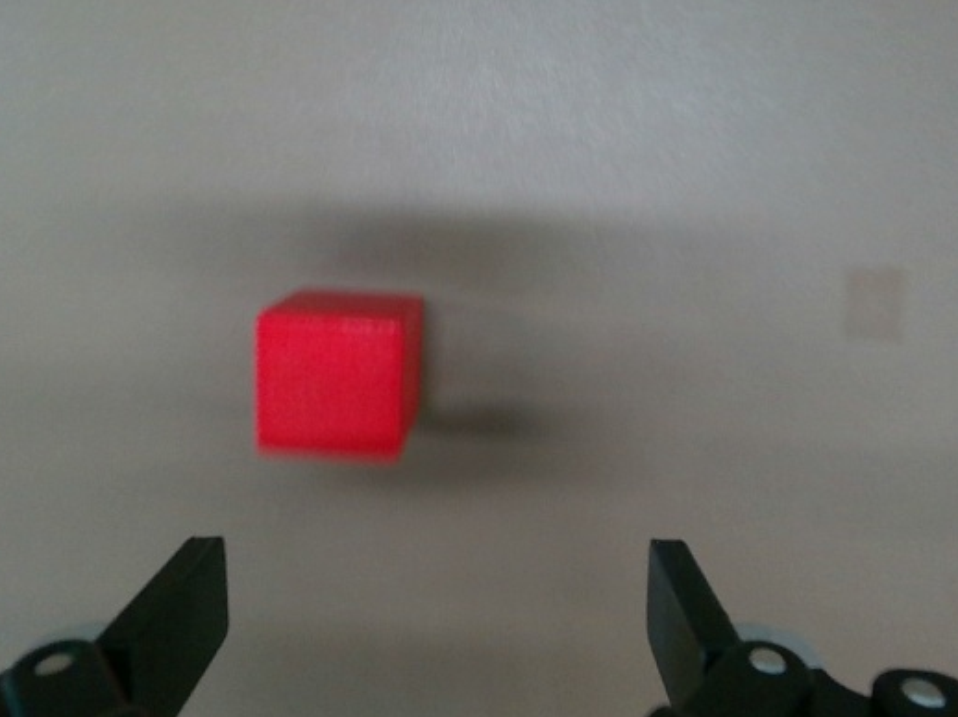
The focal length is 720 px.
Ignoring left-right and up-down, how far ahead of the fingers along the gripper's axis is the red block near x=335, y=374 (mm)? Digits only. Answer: 64
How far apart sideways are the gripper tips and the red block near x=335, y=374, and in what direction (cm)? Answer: left by 3.7
